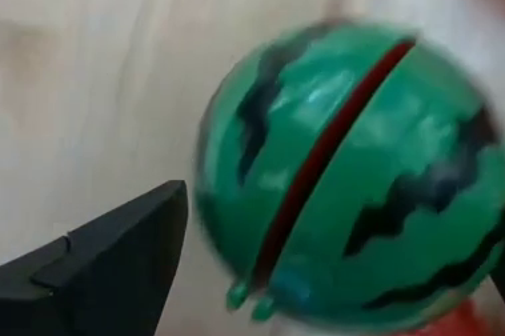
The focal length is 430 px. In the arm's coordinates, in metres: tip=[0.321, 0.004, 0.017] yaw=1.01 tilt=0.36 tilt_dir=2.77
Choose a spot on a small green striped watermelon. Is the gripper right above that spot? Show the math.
Small green striped watermelon: pixel (355, 175)
Where the gripper would land: (331, 200)
Error right in the image: about 0.003 m
Error up in the image: about 0.012 m
Image right, in the arm's axes = (cos(yaw), sin(yaw)) = (cos(1.01), sin(1.01)) = (0.532, 0.847)
Image up, in the arm's axes = (-sin(yaw), cos(yaw)) = (-0.847, 0.532)
Move = error right * image right + error up * image up = 0.003 * (0.532, 0.847) + 0.012 * (-0.847, 0.532) = (-0.009, 0.009) m
New position = tip + move = (0.321, 0.004) + (-0.009, 0.009) = (0.312, 0.013) m
Distance to move = sqrt((-0.009)^2 + 0.009^2) = 0.013 m
Lined up (within 0.02 m)? 0.013 < 0.02, so yes
